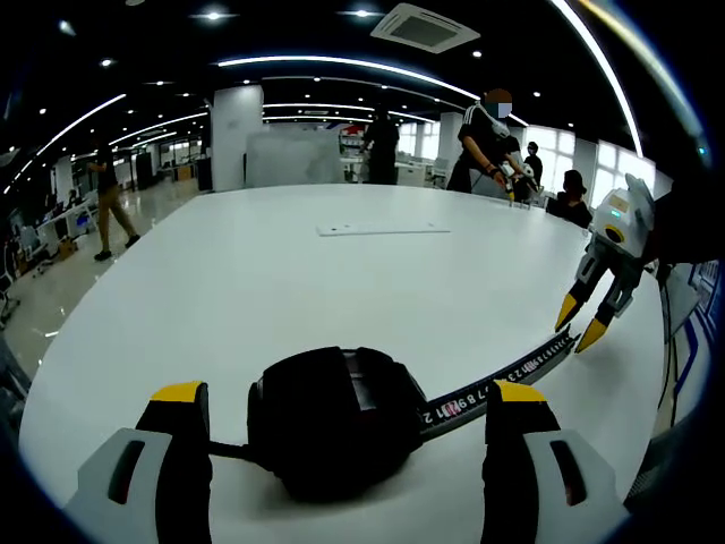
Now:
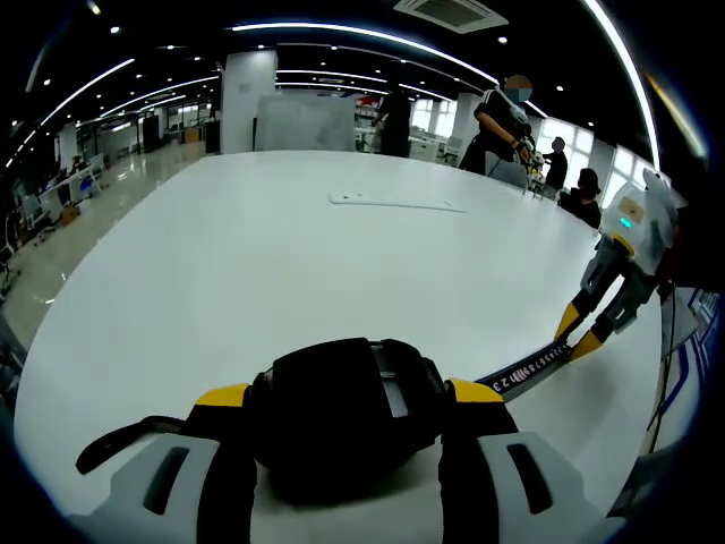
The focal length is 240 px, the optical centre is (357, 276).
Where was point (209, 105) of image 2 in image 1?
[199, 142]
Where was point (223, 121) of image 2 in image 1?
[214, 158]
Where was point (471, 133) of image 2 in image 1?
[456, 152]
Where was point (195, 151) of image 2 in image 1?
[188, 188]
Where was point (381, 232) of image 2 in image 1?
[370, 260]
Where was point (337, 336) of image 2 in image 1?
hidden
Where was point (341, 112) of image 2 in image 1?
[327, 145]
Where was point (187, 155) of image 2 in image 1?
[180, 193]
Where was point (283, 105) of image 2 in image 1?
[271, 141]
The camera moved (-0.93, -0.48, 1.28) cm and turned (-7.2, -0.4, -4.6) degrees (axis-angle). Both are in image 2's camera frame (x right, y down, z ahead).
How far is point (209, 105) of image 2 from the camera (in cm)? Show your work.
In image 1: (199, 142)
Lens distortion: too large to triangulate
Depth ~ 322.9 cm
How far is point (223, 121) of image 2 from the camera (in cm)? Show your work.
In image 1: (214, 158)
Lens distortion: too large to triangulate
Depth ~ 327.6 cm
